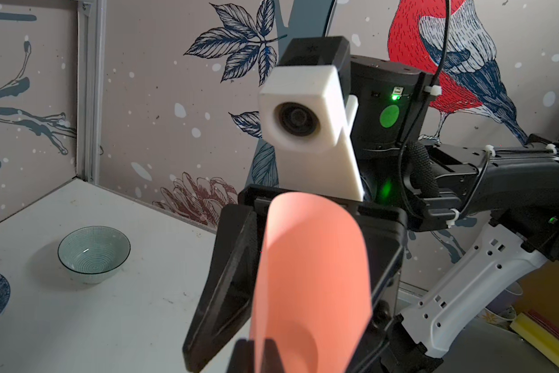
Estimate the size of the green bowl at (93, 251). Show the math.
Actual size ≈ 9.8 cm
Edges: (74, 230), (114, 270)
Apparent size = √((114 − 74)² + (270 − 230)²) = 57 px
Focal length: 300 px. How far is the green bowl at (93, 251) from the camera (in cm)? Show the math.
Distance = focal length × actual size / apparent size = 300 × 9.8 / 57 = 51.6 cm
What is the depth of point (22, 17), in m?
0.56
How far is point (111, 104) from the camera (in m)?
0.76
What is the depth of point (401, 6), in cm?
56.9
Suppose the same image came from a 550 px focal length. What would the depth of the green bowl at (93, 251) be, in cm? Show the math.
Distance = focal length × actual size / apparent size = 550 × 9.8 / 57 = 94.6 cm
